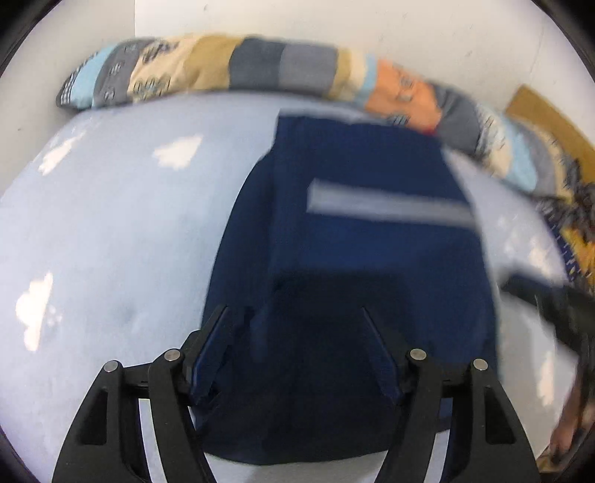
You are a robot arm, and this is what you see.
Prompt: What's the distance to the spot at <160, 244> from the camera position (cm)?
Response: 19.1 centimetres

Prompt: Based on this photo, what's the distance between the spot at <333, 295> and the navy garment @ <353, 260> (cm)? Don't guess: give "can't see it" if it isn't shown.
Response: 3.4 centimetres

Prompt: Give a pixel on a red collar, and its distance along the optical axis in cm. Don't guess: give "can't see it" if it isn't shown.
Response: can't see it

